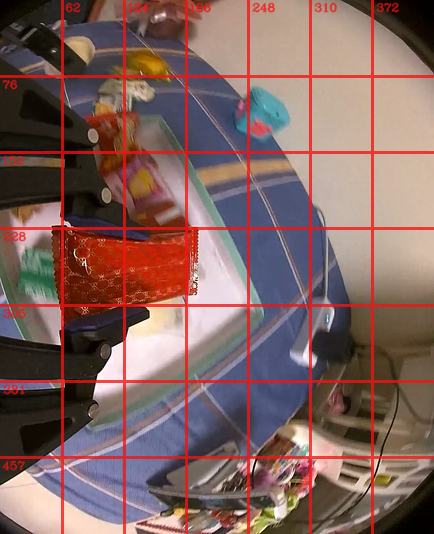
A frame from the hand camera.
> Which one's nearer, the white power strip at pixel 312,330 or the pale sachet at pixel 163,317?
pale sachet
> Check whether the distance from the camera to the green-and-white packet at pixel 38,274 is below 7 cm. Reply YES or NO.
NO
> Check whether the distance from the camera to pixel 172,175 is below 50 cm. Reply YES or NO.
YES
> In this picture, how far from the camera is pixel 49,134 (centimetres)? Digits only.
4.2
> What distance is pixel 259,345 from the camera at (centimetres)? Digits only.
26.2
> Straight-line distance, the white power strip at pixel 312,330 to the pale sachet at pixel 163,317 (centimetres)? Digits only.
24.4
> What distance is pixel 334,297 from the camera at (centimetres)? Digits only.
37.0
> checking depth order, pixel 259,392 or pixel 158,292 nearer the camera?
pixel 158,292
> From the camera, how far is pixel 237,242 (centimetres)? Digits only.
26.8
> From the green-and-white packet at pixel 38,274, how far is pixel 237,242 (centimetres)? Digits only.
23.4
